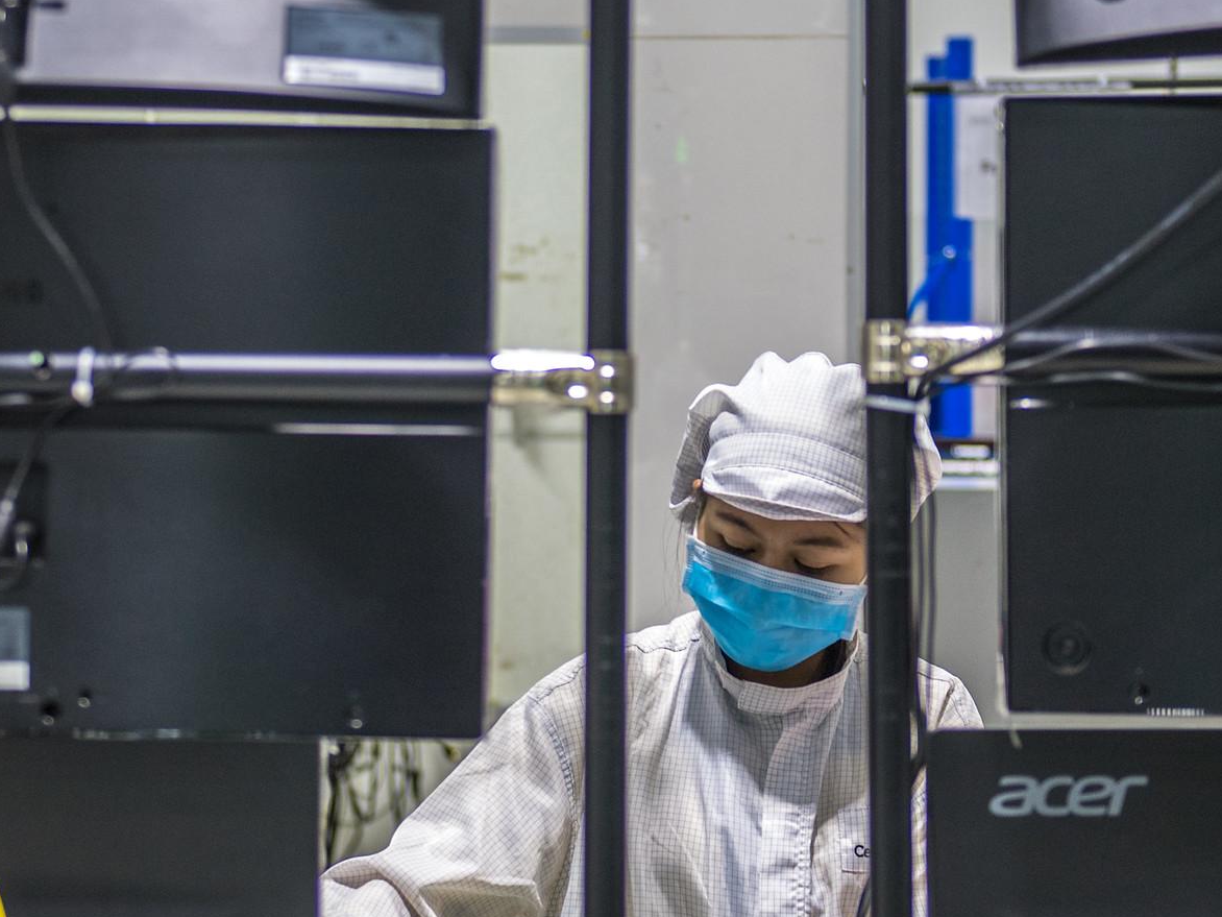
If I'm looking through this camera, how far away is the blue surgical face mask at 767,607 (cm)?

215.0

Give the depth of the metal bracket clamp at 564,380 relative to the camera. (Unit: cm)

130.7

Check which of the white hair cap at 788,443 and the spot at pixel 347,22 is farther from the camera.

white hair cap at 788,443

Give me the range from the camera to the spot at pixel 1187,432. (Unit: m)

1.302

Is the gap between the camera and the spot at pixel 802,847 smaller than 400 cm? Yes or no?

Yes

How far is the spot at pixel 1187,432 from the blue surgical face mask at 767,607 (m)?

0.886

